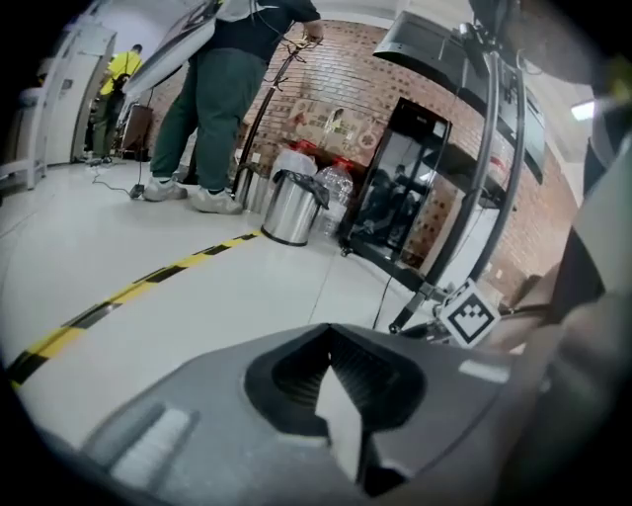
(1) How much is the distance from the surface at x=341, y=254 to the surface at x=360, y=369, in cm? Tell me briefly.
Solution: Straight line: 72.1 cm.
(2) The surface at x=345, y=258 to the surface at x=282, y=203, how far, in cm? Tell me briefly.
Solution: Looks like 41.7 cm.
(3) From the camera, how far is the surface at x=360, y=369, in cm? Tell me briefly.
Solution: Close to 7.1 cm.
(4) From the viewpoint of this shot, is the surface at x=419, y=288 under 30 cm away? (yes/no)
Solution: no
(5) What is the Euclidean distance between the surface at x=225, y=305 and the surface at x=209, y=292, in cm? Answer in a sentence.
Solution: It comes to 4.9 cm.
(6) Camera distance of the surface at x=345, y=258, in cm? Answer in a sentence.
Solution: The camera is 77.7 cm from the surface at x=345, y=258.
